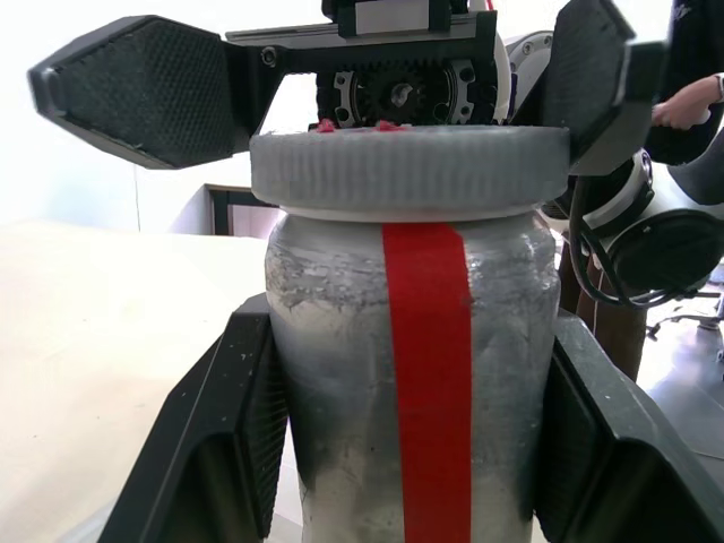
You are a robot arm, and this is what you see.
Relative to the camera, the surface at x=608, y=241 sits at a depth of 10.8 in.
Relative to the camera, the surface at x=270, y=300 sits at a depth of 2.8 in.
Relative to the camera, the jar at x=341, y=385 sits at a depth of 2.5 in.
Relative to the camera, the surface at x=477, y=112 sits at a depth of 4.9 in.
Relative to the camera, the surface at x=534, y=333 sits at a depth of 2.4 in.
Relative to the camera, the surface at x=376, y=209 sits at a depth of 2.2 in.
